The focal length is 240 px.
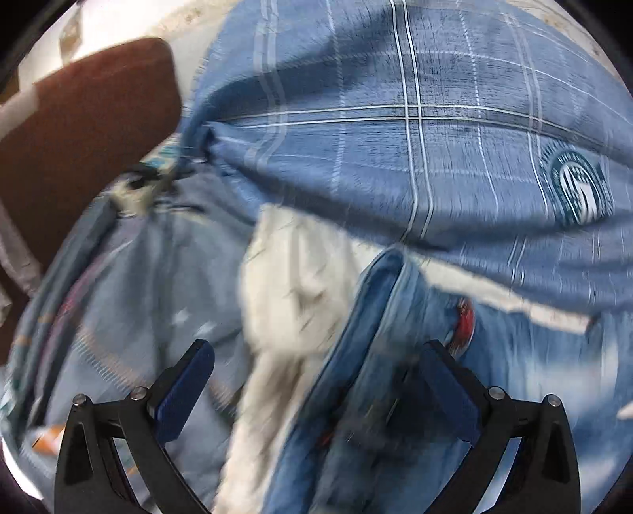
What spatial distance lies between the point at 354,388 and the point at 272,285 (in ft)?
0.37

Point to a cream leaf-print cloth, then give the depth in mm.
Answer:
[292, 285], 195 mm

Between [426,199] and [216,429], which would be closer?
[216,429]

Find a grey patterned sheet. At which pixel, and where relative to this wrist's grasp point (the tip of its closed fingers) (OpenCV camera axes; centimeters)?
[131,285], offset (-19.2, -2.1, 6.9)

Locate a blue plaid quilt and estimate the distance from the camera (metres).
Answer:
[415, 131], 0.217 metres

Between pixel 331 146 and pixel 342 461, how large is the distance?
0.31 m

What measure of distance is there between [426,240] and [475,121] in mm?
154

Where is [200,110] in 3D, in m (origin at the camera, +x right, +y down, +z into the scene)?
(-0.140, -0.195, 0.222)

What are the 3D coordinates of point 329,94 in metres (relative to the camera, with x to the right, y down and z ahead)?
(0.016, -0.197, 0.218)

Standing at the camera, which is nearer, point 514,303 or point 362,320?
point 362,320

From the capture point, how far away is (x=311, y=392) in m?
0.19

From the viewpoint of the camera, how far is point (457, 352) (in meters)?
0.20

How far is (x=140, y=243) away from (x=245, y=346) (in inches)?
6.84

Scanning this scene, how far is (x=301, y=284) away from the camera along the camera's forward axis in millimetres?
201

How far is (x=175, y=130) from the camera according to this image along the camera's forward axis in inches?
21.57

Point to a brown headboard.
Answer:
(79, 131)

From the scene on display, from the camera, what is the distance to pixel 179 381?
0.237ft

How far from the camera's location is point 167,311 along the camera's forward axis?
0.694 feet

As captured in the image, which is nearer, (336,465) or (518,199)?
(336,465)

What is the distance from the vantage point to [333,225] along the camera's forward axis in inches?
9.88

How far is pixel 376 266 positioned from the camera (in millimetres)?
231

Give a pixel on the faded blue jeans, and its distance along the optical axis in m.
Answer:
(400, 356), 0.205 m
